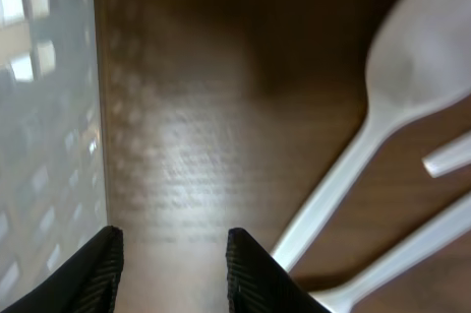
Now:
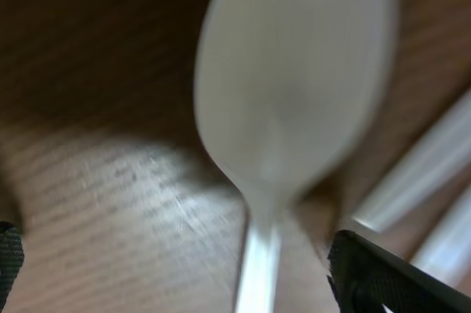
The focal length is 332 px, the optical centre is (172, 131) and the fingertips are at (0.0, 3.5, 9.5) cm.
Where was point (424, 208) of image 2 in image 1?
out of view
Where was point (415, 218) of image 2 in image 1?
[461, 178]
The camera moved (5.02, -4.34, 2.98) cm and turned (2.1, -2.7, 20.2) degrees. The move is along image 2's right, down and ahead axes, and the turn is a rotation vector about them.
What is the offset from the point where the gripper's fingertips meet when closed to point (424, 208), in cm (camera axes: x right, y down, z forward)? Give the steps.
Same point in image 1: out of view, so can't triangulate
Estimated depth: about 9.1 cm
Right of the camera = (x - centre x) * depth / focal length = (424 - 172) * 9.1 / 332 = 6.9 cm
Down from the camera = (y - centre y) * depth / focal length = (208 - 131) * 9.1 / 332 = 2.1 cm
Offset = (right, down, depth) - fingertips = (6.9, 2.1, 9.1) - (0.0, 3.5, 9.5) = (6.9, -1.4, -0.4) cm
Between the fingers? no
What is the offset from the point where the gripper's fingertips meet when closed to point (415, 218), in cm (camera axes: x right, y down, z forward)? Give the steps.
Same point in image 1: (461, 178)
Lens distortion: small
With the camera's turn undone = (461, 178) rotated by (-2.1, 2.7, -20.2) degrees = (490, 82)
Parallax in y = 82 - 218 = -136 px
Pixels from centre = 82 - 131 = -49 px
Depth = (focal length * move down - pixels from centre * move ahead) / parallax = (332 * (-4.34) - (-49) * 2.98) / (-136) = (-1440.88 - (-146.02)) / (-136) = -1294.86 / (-136) = 9.5 cm
Right of the camera = (x - centre x) * depth / focal length = (415 - 172) * 9.5 / 332 = 7.0 cm
Down from the camera = (y - centre y) * depth / focal length = (218 - 131) * 9.5 / 332 = 2.5 cm
Offset = (right, down, depth) - fingertips = (7.0, 2.5, 9.5) - (0.0, 3.5, 9.5) = (7.0, -1.0, 0.0) cm
Between the fingers? no
